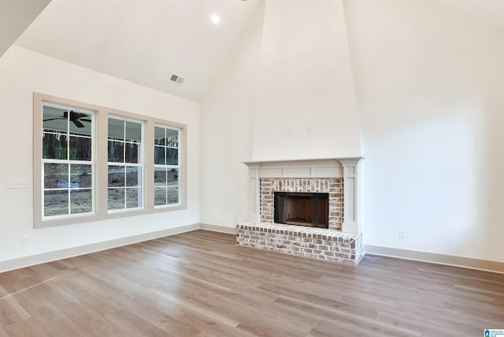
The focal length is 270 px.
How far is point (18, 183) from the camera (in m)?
3.566
